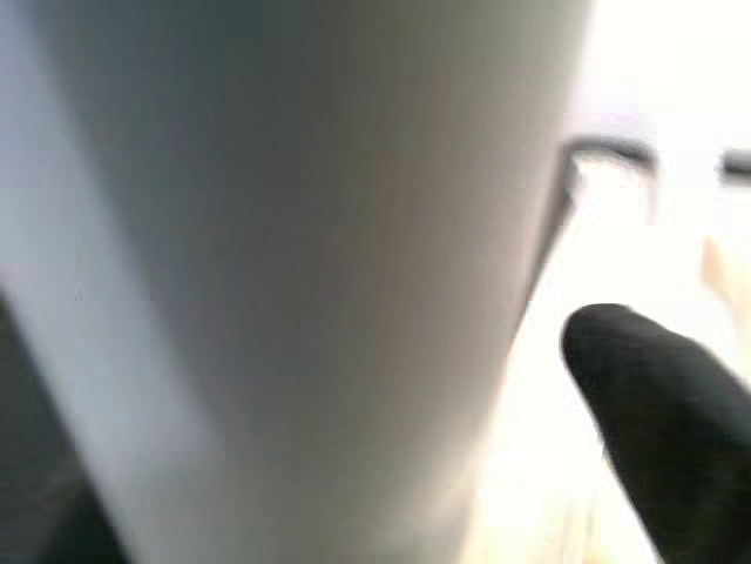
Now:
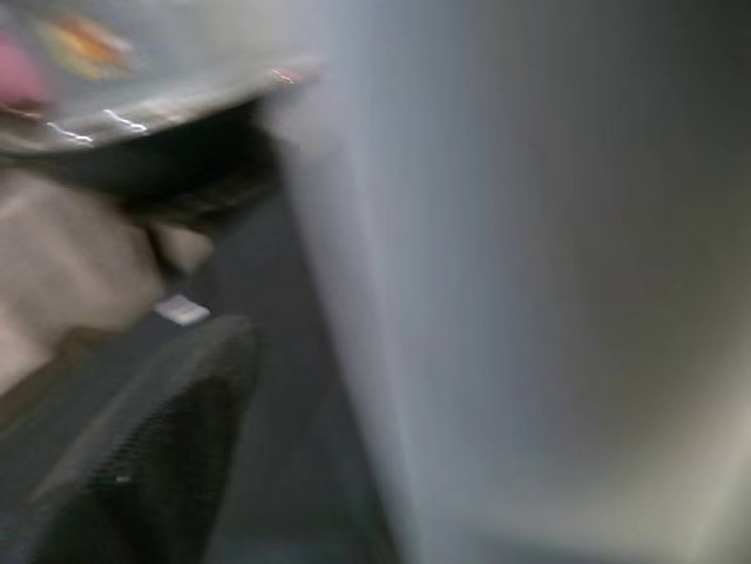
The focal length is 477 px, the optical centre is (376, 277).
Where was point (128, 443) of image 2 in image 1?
out of view
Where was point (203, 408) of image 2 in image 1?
out of view
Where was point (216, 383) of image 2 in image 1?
out of view
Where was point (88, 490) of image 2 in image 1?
out of view
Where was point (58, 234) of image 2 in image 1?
out of view
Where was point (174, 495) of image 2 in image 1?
out of view
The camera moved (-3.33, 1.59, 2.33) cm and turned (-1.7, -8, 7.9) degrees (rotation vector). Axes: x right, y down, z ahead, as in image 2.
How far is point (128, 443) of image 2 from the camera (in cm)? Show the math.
Same point in image 1: out of view, so can't triangulate
Estimated depth ≈ 6.3 cm
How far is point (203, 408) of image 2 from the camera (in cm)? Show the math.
Same point in image 1: out of view, so can't triangulate
Estimated depth ≈ 7.3 cm
